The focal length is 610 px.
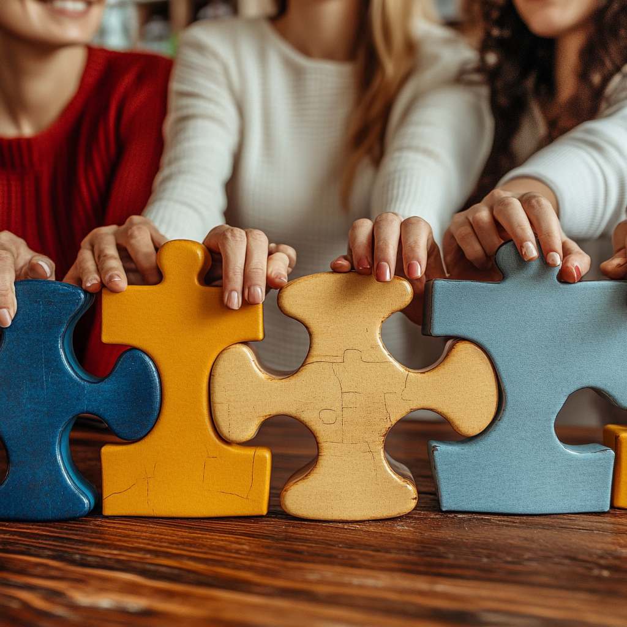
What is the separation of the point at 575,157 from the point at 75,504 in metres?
0.83

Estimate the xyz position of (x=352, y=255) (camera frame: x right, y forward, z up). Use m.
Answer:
(0.04, 0.67, 0.06)

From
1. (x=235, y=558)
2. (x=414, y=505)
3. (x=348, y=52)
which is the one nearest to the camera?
(x=235, y=558)

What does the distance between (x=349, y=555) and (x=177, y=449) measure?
216mm

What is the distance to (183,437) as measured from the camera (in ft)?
2.13

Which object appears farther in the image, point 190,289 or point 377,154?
point 377,154

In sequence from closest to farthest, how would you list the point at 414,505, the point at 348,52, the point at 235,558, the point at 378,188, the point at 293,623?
the point at 293,623
the point at 235,558
the point at 414,505
the point at 378,188
the point at 348,52

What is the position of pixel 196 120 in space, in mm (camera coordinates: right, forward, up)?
(-218, 1146, 360)

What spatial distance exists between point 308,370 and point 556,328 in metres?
0.27

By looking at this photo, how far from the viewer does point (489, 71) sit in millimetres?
1165

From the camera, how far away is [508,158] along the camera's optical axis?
1.15 metres

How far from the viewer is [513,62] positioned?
3.85 ft

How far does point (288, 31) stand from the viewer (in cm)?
130

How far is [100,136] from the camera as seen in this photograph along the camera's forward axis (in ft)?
3.78

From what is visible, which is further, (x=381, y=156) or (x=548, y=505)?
(x=381, y=156)

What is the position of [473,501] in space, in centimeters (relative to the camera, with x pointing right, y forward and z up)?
(17, 65, -20)

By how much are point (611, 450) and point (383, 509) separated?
259 millimetres

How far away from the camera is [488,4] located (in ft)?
4.02

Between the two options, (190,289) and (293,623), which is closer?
(293,623)

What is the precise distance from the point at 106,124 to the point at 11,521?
30.5 inches

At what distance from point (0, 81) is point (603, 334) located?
46.4 inches

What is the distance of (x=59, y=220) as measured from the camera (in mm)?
1169

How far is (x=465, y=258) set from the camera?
0.79 metres
